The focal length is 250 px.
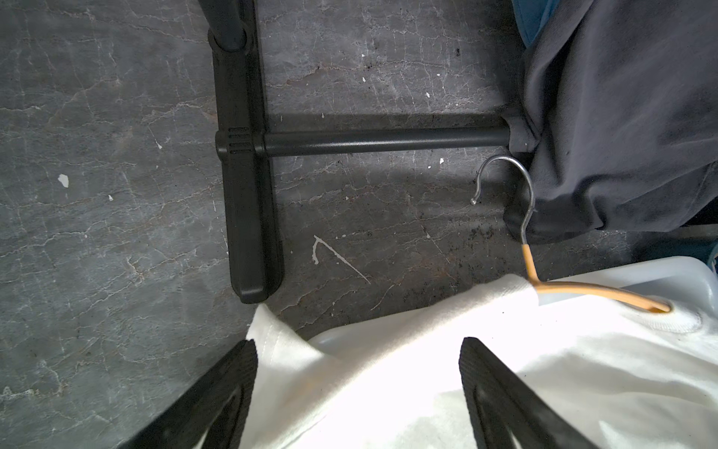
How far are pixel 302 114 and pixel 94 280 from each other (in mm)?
212

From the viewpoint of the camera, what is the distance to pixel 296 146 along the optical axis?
0.207 meters

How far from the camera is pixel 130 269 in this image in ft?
0.665

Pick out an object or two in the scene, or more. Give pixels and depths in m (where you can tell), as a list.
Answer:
- orange hanger [582, 289]
- white t-shirt [550, 350]: 0.211 m

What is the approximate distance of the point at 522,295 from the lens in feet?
0.456

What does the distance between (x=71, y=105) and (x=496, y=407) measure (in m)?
0.328

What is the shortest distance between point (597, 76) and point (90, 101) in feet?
1.363

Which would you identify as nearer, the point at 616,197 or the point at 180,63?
the point at 180,63

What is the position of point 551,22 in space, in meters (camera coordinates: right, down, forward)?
(0.142, -0.131, 0.183)

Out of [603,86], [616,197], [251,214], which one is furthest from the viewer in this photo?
[616,197]

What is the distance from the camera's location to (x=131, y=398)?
7.76 inches

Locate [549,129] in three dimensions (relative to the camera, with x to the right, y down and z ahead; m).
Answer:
(0.176, -0.073, 0.231)

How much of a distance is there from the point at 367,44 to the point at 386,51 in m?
0.021

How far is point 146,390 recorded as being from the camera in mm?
200

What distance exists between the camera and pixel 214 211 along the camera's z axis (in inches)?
8.62

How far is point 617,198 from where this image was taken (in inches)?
10.80

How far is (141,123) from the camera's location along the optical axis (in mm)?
212
